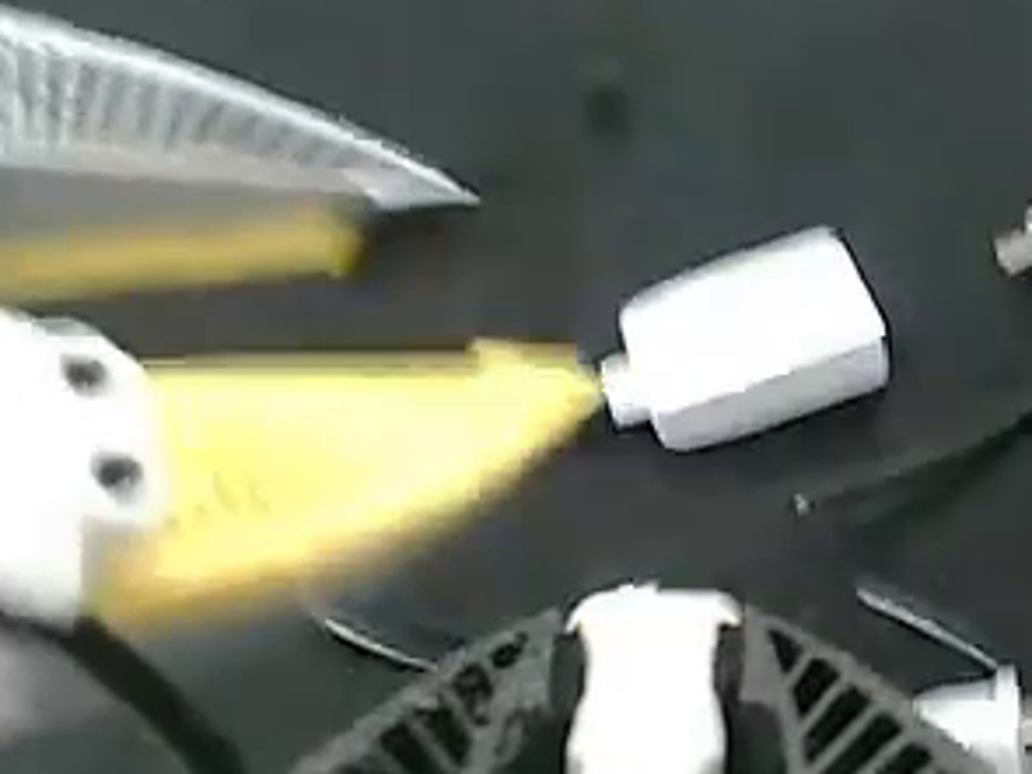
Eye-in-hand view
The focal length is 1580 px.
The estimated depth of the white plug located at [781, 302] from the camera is 324 mm.
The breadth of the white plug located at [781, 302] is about 36 mm.
